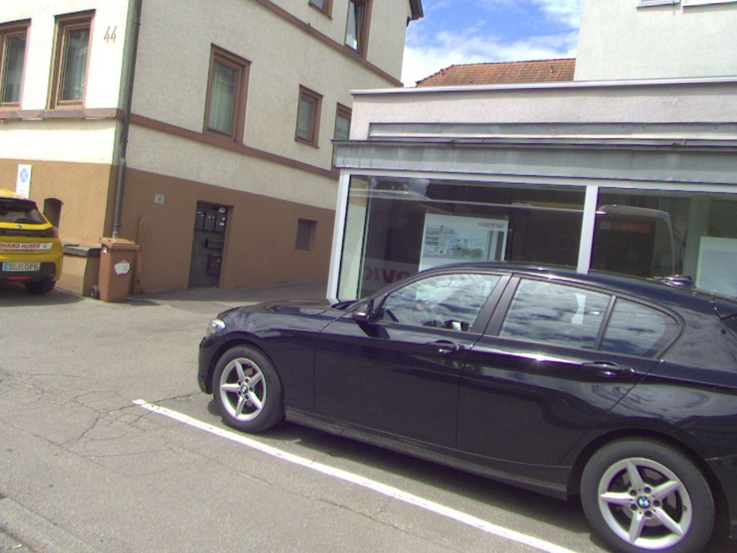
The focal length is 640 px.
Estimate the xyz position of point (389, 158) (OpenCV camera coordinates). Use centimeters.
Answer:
(21, -117, 656)

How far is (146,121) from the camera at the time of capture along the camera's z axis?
10198 mm

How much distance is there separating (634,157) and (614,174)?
21 cm

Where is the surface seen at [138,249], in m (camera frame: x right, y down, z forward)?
(-3.53, -0.40, 9.63)

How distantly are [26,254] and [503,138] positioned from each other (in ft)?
21.1

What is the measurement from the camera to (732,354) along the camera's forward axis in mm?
3375

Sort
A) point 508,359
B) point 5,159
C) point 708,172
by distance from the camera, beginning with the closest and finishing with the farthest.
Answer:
point 508,359
point 708,172
point 5,159

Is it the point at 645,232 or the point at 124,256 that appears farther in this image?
the point at 645,232

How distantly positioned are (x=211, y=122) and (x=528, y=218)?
6.33 meters

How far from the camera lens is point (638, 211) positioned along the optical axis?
11.4 metres

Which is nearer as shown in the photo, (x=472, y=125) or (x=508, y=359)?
(x=508, y=359)

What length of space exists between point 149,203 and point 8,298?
106 inches

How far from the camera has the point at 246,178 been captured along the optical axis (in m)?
12.5

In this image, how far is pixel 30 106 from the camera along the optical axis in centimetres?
1095

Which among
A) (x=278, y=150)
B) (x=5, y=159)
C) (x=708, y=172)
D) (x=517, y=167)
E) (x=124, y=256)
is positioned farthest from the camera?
(x=278, y=150)

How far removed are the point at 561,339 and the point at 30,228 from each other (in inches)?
285

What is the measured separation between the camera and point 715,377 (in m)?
3.29

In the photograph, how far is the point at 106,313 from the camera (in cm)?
866

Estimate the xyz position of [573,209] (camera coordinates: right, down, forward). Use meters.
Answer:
(3.74, -1.19, 11.91)

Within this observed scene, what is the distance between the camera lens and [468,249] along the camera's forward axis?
6606 mm

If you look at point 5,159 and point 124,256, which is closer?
point 124,256

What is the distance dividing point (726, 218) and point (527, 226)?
143 inches

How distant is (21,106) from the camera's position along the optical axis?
11074 mm
